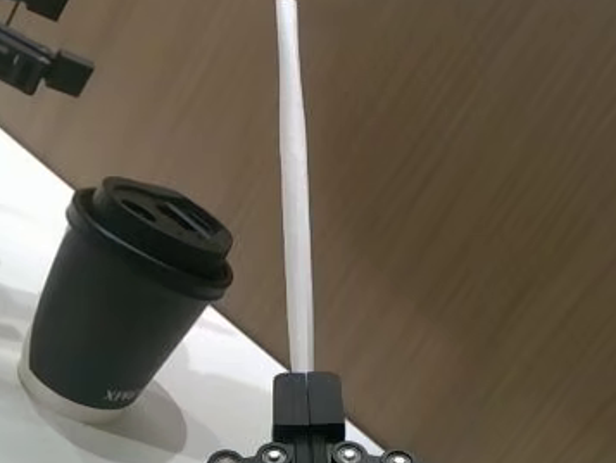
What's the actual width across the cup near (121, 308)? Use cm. 7.3 cm
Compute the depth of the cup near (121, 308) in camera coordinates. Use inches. 12.0 in
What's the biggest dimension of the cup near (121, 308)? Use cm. 12.1 cm
